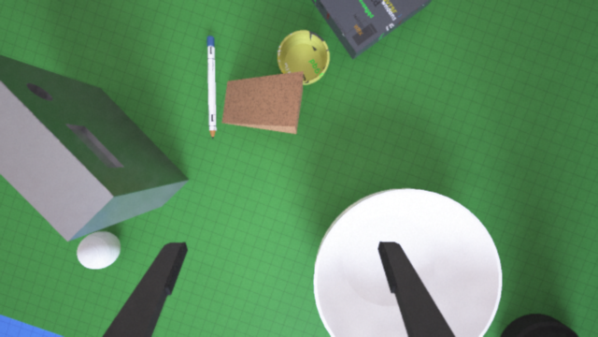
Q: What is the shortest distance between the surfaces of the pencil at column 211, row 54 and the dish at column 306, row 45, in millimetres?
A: 73 mm
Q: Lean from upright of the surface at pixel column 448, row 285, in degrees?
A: 48°
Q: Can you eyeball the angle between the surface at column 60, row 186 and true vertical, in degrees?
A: 90°
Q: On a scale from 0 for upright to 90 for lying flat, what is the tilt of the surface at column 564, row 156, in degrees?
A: 90°
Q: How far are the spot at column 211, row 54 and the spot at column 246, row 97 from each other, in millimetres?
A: 70 mm
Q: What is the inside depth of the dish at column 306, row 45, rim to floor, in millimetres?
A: 18 mm
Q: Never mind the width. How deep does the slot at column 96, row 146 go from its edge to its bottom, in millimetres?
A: 5 mm
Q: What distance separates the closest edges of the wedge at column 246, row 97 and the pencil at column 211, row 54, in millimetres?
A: 7 mm
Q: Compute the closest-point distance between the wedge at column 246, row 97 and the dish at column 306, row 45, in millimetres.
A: 4 mm
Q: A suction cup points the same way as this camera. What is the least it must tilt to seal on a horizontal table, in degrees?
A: 3°
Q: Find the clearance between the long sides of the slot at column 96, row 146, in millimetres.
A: 21 mm
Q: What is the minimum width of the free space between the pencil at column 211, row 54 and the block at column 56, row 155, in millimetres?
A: 53 mm
